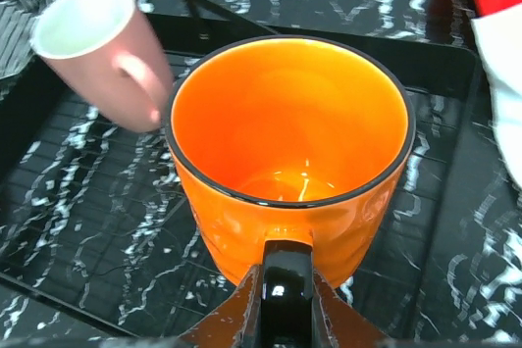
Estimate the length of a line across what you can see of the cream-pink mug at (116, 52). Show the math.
Actual size ≈ 8.1 cm
Opposite edges: (76, 93), (148, 21)
Apparent size = sqrt((148 - 76)^2 + (93 - 21)^2) = 102 px
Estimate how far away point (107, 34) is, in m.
0.299
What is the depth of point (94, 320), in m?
0.323
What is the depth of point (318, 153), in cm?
19.1
